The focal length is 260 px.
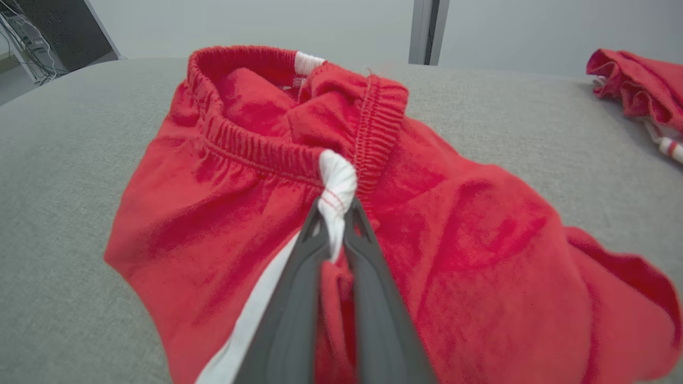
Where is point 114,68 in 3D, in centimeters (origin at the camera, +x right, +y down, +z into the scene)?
(-33.9, -18.1, 38.3)

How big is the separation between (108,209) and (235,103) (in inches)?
4.19

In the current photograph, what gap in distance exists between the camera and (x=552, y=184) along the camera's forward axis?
14.9 centimetres

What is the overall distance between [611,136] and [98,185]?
36.7 cm

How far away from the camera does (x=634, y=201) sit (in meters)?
0.137

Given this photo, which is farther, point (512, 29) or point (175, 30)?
point (175, 30)

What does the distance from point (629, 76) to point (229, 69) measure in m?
0.313

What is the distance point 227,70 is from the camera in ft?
0.615

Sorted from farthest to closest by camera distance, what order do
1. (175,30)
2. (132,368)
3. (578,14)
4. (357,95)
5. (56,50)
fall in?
(56,50), (175,30), (578,14), (357,95), (132,368)

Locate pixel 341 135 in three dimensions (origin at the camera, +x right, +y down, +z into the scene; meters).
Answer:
(0.001, -0.028, 0.140)

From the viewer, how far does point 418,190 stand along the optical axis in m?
0.136

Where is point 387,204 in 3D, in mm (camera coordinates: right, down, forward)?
(24, 8, 133)

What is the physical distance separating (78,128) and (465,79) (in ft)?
1.246

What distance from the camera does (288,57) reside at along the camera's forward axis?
0.192m

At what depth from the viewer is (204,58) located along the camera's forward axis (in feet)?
0.584

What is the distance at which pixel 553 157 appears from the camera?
6.46 inches

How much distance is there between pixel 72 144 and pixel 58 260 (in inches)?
5.36

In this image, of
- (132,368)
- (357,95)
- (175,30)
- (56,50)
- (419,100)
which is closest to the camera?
(132,368)

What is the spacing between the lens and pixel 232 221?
130 millimetres

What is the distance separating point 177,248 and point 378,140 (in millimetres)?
115

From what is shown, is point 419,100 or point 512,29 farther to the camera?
point 512,29

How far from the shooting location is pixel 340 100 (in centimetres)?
15.2

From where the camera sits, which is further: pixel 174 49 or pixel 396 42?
pixel 174 49
